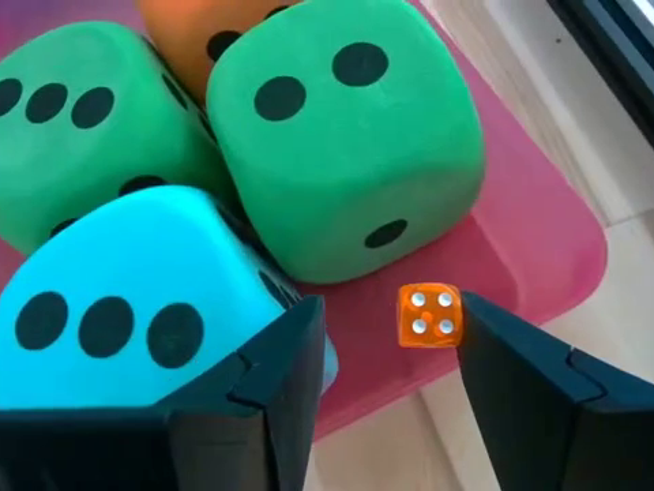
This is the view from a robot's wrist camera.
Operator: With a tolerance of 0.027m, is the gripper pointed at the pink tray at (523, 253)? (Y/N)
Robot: N
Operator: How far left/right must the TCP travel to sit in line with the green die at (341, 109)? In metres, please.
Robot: 0.015m left
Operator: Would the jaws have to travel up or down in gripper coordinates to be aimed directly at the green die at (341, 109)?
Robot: up
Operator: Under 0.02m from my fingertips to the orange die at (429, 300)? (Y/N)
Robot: Y
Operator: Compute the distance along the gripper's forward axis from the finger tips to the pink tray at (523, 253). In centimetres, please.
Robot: 8.2cm
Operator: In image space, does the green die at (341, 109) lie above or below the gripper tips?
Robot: above
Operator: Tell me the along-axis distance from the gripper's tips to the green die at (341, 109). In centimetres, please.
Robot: 4.4cm
